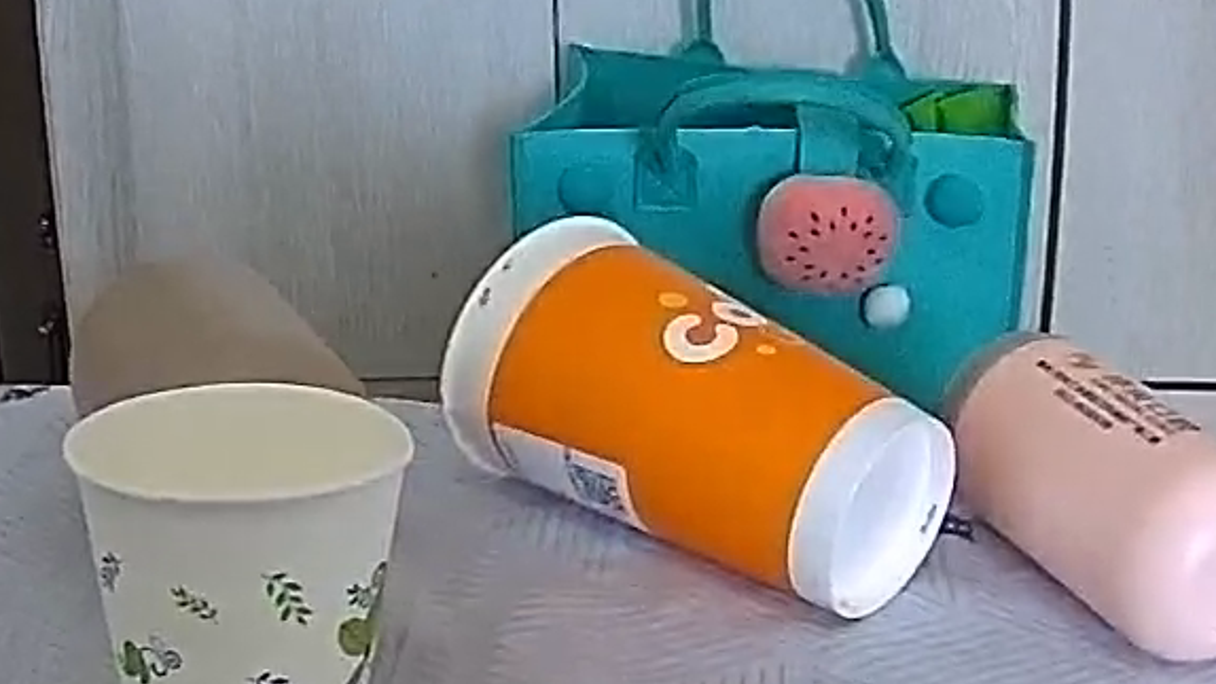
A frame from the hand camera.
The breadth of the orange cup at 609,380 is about 0.069 metres.
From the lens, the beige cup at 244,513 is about 0.306 metres away.
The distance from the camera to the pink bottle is 0.378 metres.
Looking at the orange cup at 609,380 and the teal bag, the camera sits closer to the orange cup.
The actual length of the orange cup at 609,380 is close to 0.150 metres.
